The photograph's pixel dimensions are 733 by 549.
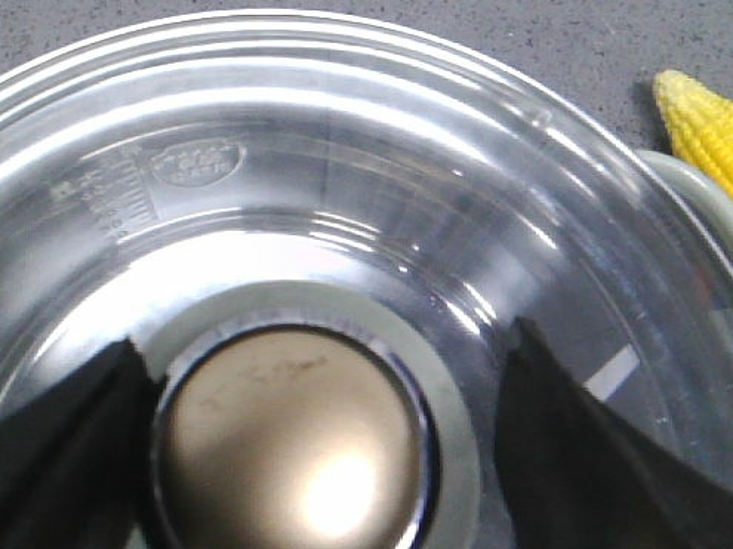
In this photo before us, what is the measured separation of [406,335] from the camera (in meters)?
0.130

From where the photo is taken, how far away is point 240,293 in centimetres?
12.5

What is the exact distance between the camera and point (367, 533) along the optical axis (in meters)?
0.105

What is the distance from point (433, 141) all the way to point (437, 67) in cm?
2.1

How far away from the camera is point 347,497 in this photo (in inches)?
4.15

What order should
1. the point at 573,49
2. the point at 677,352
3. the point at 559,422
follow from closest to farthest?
the point at 559,422
the point at 677,352
the point at 573,49

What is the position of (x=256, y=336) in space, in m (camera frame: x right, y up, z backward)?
(-0.017, -0.010, -0.112)

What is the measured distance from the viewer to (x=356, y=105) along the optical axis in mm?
205

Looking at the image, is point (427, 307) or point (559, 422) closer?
point (559, 422)

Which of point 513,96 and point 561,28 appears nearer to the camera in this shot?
point 513,96

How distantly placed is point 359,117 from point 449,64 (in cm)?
2.9

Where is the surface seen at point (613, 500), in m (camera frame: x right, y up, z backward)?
(0.029, -0.026, -0.087)

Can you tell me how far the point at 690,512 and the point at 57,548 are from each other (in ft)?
0.227

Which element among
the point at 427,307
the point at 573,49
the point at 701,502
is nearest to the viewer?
the point at 701,502

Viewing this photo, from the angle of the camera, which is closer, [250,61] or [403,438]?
[403,438]

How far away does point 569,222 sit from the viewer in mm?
203

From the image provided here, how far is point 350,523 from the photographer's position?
0.105 meters

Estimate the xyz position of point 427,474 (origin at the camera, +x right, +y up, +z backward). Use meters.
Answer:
(0.009, -0.030, -0.112)

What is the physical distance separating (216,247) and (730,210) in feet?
0.505

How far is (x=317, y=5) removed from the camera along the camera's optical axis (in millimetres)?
375

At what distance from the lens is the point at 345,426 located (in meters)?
0.109

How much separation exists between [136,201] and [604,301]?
0.135 m

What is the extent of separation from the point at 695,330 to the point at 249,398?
12.9cm
